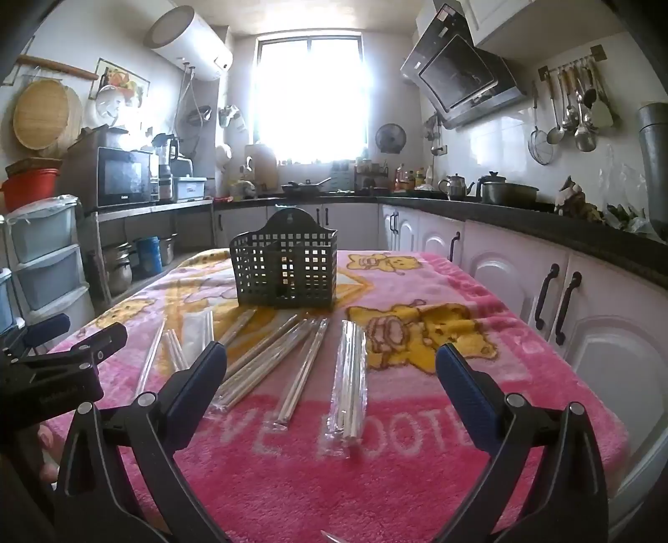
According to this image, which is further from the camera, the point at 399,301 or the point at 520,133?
the point at 520,133

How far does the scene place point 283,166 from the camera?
227.9cm

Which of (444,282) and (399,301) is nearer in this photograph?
(399,301)

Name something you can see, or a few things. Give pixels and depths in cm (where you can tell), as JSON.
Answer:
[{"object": "pink blanket", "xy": [418, 480], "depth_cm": 13.3}, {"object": "range hood", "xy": [459, 75], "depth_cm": 100.2}, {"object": "microwave", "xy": [124, 176], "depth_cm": 81.5}, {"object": "dark mesh utensil holder", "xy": [286, 263]}, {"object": "bright window", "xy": [311, 96]}]

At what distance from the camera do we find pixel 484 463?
0.435 feet

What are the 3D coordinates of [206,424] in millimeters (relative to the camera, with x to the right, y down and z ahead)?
(-115, 137, 185)

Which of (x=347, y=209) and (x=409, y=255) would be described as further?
(x=347, y=209)

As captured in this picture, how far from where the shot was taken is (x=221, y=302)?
450 mm

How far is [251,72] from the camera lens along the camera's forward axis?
193.8 centimetres

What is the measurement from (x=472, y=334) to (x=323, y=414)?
242 mm

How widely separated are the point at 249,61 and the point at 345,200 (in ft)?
6.384

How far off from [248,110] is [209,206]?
3.756 feet

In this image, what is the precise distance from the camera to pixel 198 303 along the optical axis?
0.447 meters

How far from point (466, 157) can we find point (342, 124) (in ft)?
4.307

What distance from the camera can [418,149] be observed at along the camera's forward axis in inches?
85.30

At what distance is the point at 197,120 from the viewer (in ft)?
5.519

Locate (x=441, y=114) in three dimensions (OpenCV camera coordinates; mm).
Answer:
(809, -1181, 1499)

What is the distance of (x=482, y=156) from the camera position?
1.252 m
